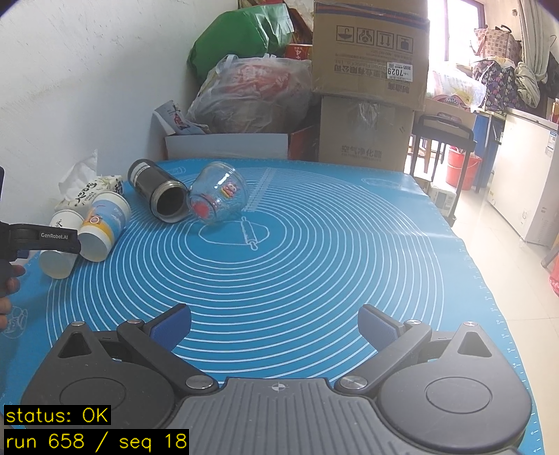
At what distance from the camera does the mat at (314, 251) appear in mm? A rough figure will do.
312mm

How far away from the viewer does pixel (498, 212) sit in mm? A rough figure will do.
1511mm

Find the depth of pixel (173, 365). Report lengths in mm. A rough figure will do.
63mm

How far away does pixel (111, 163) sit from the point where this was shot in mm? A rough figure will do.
494mm

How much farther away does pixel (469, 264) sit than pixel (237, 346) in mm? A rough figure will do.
83mm

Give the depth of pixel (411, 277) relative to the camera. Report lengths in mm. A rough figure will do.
272mm

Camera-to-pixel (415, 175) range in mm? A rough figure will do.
668mm

